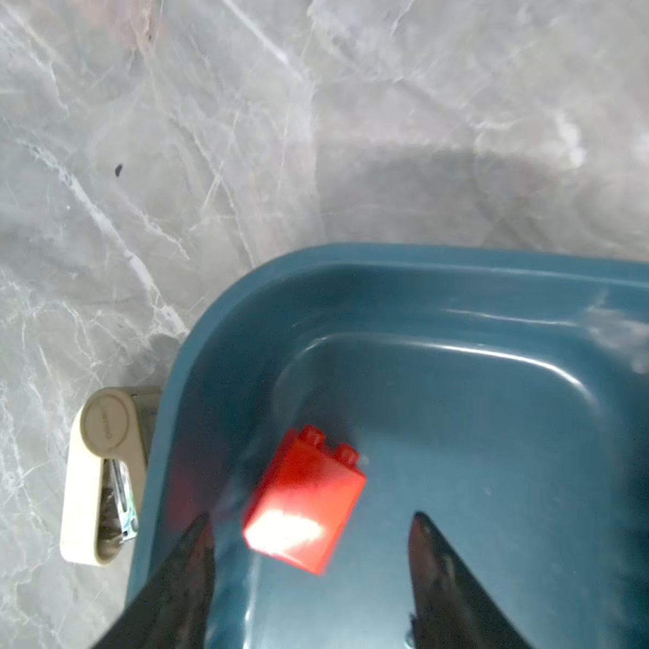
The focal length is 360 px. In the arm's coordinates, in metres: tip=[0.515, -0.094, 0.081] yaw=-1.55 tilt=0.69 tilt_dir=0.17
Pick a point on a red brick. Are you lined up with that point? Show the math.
Red brick: at (303, 501)
Going straight down, the gripper lands at: (330, 502)
Offset right in the picture: about -0.010 m
Offset up in the picture: about 0.000 m
Picture right, in the arm's axes = (cos(yaw), sin(yaw)) = (cos(-1.55), sin(-1.55)) = (0.021, -1.000)
Picture up, in the arm's axes = (-sin(yaw), cos(yaw)) = (1.000, 0.021)
Move = offset right * picture right + offset up * picture up = -0.010 * (0.021, -1.000) + 0.000 * (1.000, 0.021) = (0.000, 0.010) m
Target = tip + move = (0.515, -0.094) + (0.000, 0.010) = (0.515, -0.084) m
Distance to move = sqrt(0.000^2 + 0.010^2) = 0.010 m
Lined up (within 0.02 m)? 0.010 < 0.02, so yes
